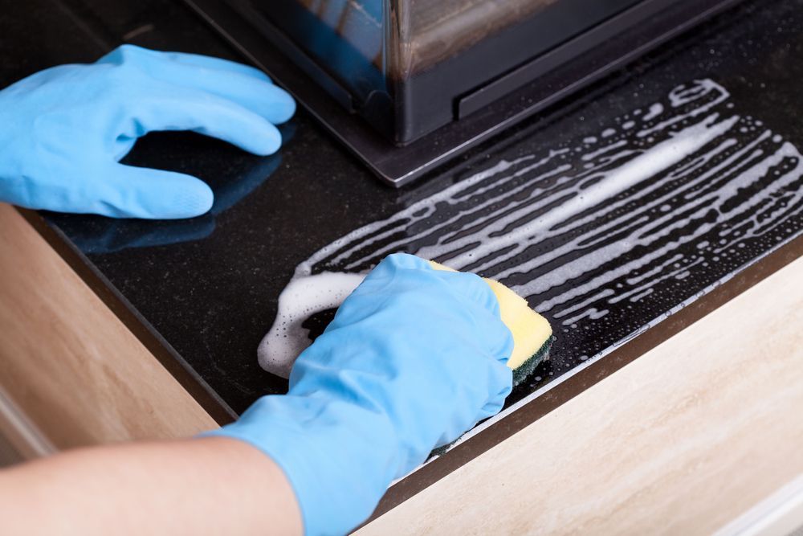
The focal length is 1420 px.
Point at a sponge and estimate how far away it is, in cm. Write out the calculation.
Location: (521, 329)
Edge pixels: (431, 260), (540, 362)
Size in pixels = sqrt((540 - 431)**2 + (362 - 260)**2) = 149 px
True size ~ 7.5 cm
Distance = focal length * true size / size in pixels = 1420 * 7.5 / 149 = 71.5 cm
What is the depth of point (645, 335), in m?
0.74
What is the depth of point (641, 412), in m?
0.80
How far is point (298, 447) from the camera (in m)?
0.61
